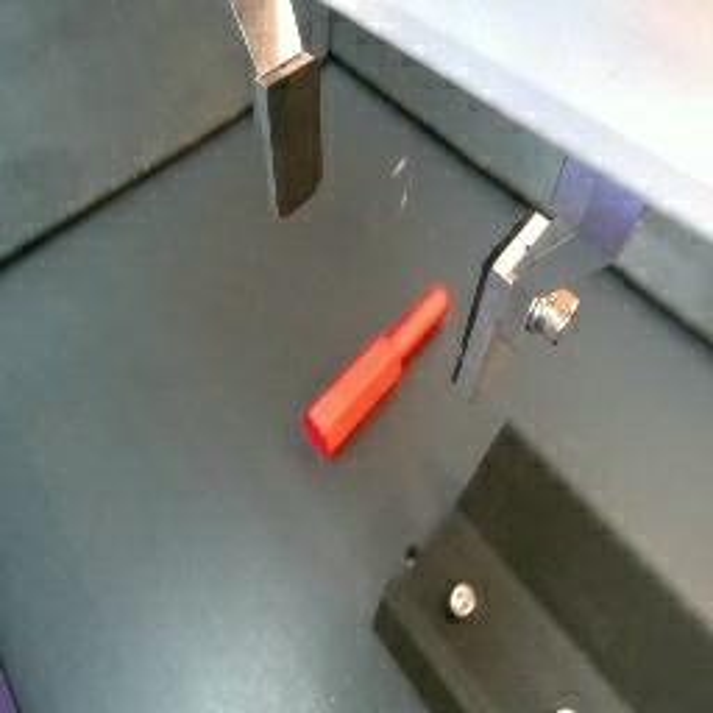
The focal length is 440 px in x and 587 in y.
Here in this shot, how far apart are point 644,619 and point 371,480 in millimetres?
121

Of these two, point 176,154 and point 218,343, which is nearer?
point 218,343

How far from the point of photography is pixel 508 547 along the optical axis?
0.647 ft

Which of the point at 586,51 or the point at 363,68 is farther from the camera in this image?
the point at 363,68

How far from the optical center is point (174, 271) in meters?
0.279

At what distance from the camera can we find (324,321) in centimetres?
26.5

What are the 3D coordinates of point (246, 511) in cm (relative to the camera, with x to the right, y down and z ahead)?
(-5.0, 5.6, 21.3)

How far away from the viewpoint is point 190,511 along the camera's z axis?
212 millimetres

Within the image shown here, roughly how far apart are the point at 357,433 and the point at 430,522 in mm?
50

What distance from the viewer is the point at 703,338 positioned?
26.6 cm

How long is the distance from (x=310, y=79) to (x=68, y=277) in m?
0.207

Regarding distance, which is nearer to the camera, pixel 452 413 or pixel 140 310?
pixel 452 413

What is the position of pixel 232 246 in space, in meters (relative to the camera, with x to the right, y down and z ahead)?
(-0.077, -0.057, 0.290)

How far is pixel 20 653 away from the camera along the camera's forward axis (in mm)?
183

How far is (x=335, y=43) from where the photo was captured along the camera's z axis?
38.8cm

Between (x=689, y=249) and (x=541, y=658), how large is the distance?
21.0cm

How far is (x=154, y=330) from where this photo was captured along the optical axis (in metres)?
0.258

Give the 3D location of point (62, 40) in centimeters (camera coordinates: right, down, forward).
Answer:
(-18.2, -15.3, 27.6)

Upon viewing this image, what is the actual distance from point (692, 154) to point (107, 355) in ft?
0.876

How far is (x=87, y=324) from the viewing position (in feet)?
0.849

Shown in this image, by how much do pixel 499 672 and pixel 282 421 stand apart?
0.439 ft

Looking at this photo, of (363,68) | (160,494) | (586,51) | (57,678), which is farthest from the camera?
(363,68)

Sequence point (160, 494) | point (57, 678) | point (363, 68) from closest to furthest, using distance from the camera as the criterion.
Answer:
1. point (57, 678)
2. point (160, 494)
3. point (363, 68)
